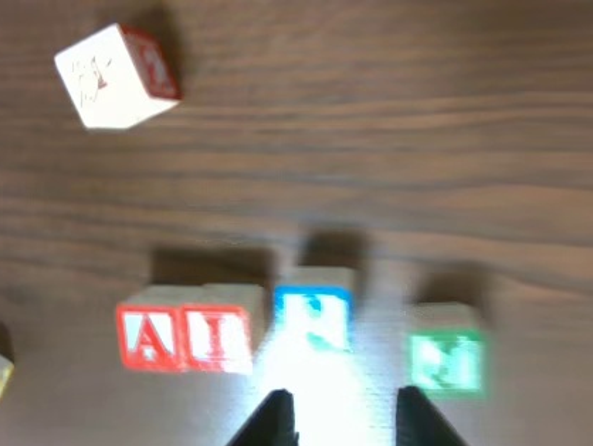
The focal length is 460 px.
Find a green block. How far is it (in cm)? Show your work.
Pixel: (446, 350)
Edges: (409, 362), (484, 362)
Apparent span = 484 - 409 = 75 px
Real span ≈ 3.0 cm
Depth = focal length · real span / apparent span = 460 · 3.0 / 75 = 18.4 cm
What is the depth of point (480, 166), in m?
0.197
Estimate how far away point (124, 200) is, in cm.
22.1
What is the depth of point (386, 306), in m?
0.217
